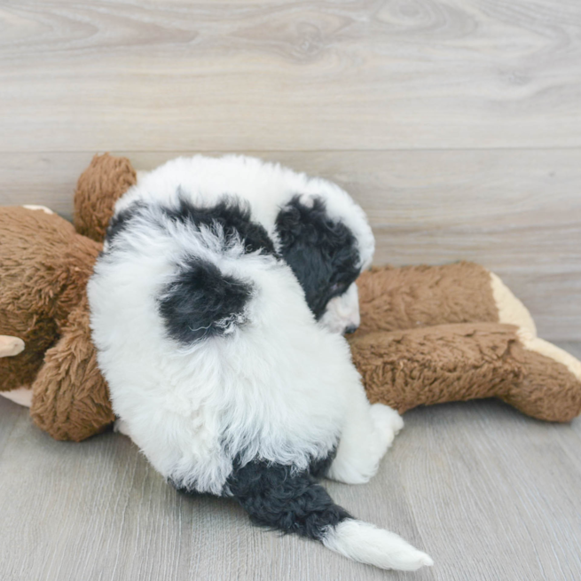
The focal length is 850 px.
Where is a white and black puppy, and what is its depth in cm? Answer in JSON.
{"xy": [244, 344], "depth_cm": 50.2}
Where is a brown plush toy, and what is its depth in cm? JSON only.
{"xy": [46, 341], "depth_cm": 58.2}
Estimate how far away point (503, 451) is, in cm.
58.5
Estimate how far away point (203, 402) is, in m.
0.50
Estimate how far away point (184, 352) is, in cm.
50.0
